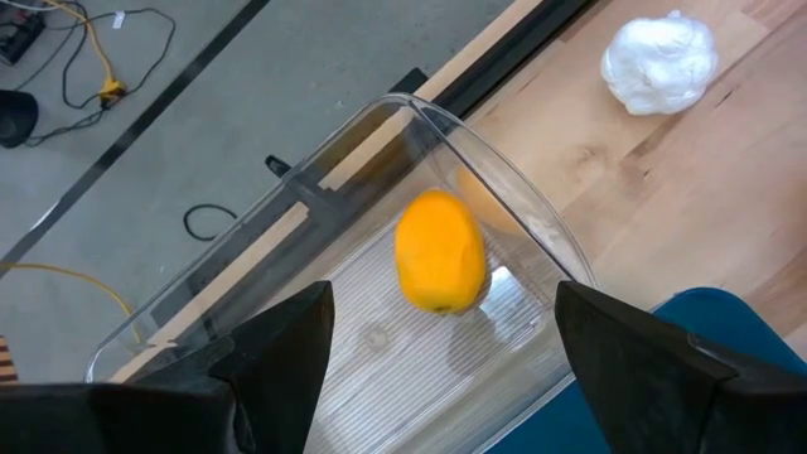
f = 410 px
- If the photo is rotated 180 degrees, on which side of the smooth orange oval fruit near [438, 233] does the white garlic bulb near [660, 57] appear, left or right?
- Left
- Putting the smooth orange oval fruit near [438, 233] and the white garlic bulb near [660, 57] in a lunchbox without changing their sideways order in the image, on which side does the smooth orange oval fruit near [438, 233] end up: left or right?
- Left
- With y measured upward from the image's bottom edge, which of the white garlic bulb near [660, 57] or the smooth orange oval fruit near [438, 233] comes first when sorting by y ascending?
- The smooth orange oval fruit
